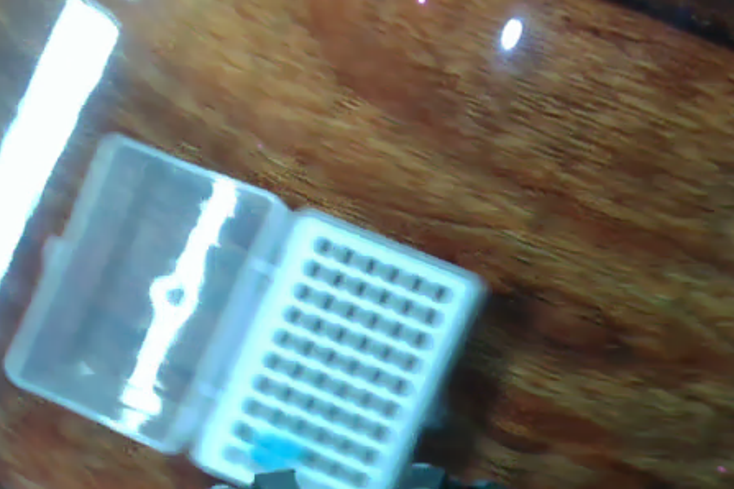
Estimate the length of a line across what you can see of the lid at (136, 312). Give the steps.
Actual size ≈ 13.6 cm
Edges: (89, 417), (201, 170)
Size in pixels = √((201 − 89)² + (417 − 170)²) = 271 px
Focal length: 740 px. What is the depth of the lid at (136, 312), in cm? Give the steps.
Distance = focal length × actual size ÷ size in pixels = 740 × 13.6 ÷ 271 = 37.1 cm
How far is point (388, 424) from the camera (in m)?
0.328
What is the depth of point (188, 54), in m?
0.376
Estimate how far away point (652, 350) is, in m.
0.367
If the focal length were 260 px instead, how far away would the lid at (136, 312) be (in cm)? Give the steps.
Distance = focal length × actual size ÷ size in pixels = 260 × 13.6 ÷ 271 = 13.0 cm
